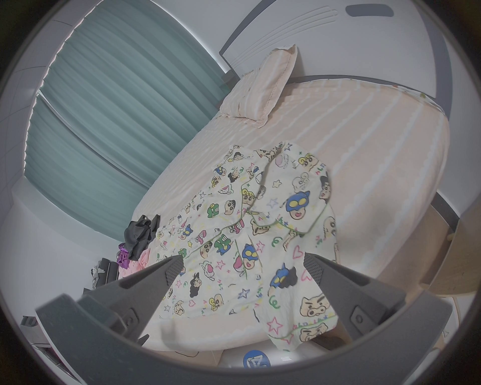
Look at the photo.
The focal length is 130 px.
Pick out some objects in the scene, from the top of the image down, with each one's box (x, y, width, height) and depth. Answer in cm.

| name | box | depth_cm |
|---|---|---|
| pink striped pillow | [220, 45, 77, 83] | 50.3 |
| white cartoon print shirt | [148, 143, 189, 207] | 27.1 |
| pink cloth | [119, 248, 31, 29] | 48.6 |

